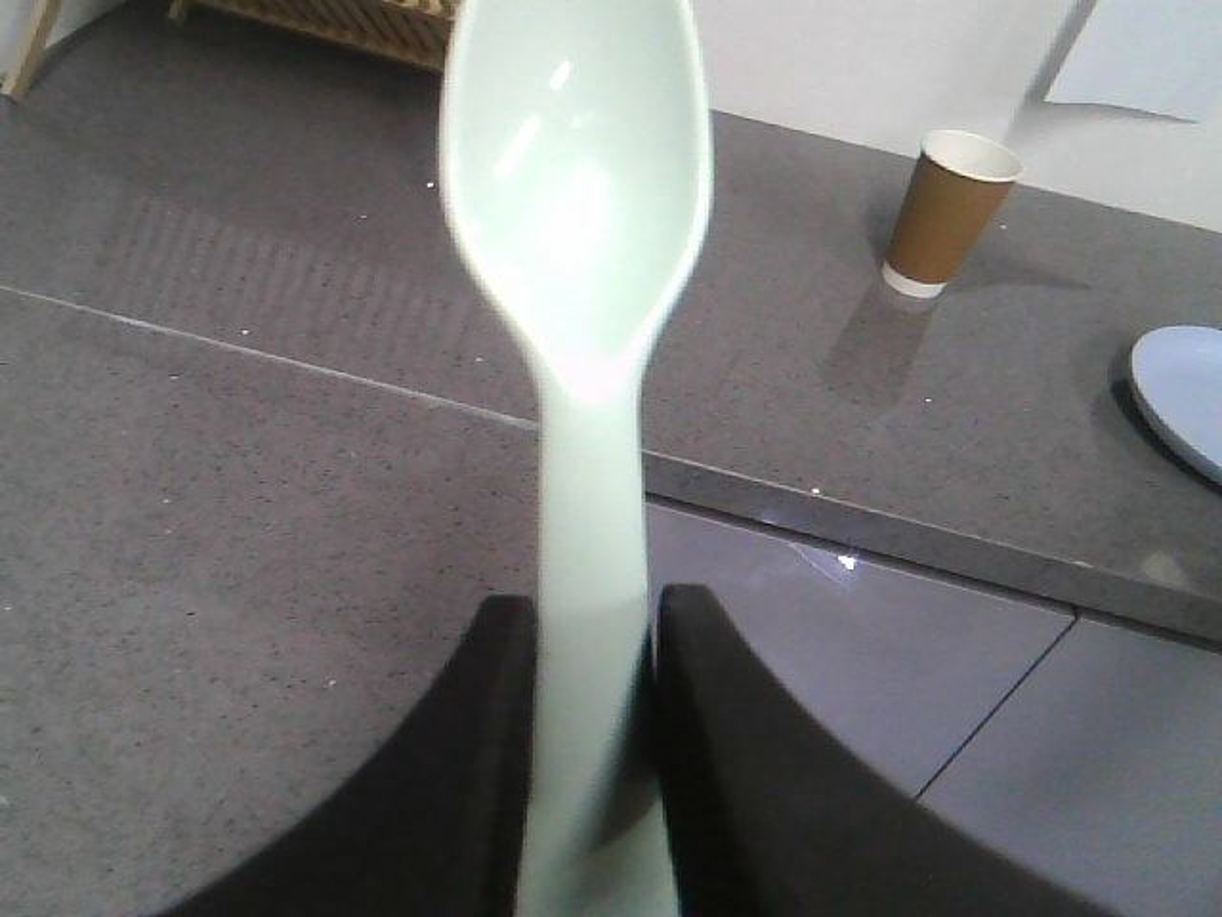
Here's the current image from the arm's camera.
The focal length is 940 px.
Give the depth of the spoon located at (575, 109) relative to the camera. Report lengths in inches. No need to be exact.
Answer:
~6 in
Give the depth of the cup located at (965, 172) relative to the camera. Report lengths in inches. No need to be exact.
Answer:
~33 in
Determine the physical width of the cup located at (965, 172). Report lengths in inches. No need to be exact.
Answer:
~3 in
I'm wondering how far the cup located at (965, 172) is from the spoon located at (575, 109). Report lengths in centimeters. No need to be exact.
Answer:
~80 cm
